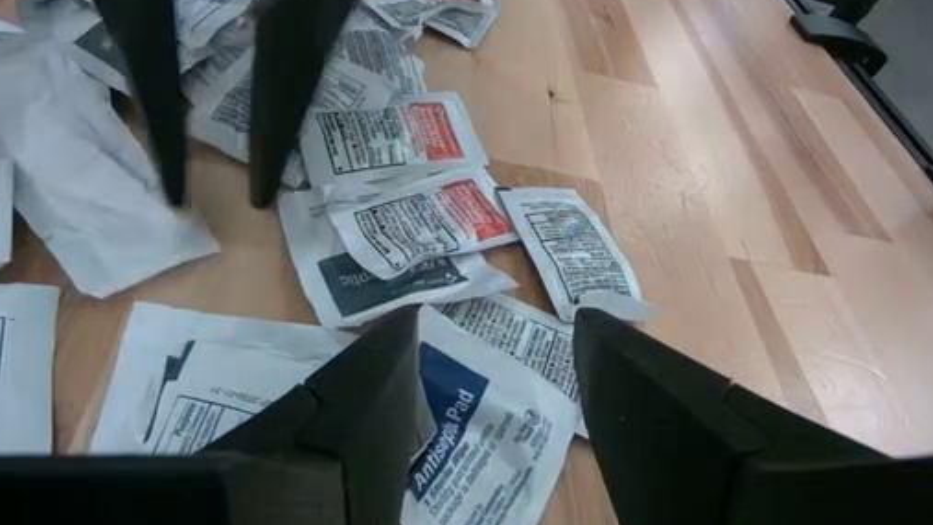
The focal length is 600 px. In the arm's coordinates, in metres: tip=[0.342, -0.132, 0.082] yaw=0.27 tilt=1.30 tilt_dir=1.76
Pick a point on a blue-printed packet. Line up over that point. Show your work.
Blue-printed packet: pixel (470, 433)
Where the gripper would land: (450, 438)
Offset right in the picture ≈ 0.005 m
Offset up in the picture ≈ 0.002 m
Picture right, in the arm's axes = (cos(yaw), sin(yaw)) = (cos(0.27), sin(0.27)) = (0.964, 0.267)
Picture up, in the arm's axes = (-sin(yaw), cos(yaw)) = (-0.267, 0.964)
Move = offset right × picture right + offset up × picture up = 0.005 × (0.964, 0.267) + 0.002 × (-0.267, 0.964) = (0.004, 0.003) m
New position = tip + move = (0.342, -0.132) + (0.004, 0.003) = (0.346, -0.129) m
Distance to move = √(0.004² + 0.003²) = 0.005 m
Lined up to begin with (within 0.02 m)? 0.005 < 0.02, so yes
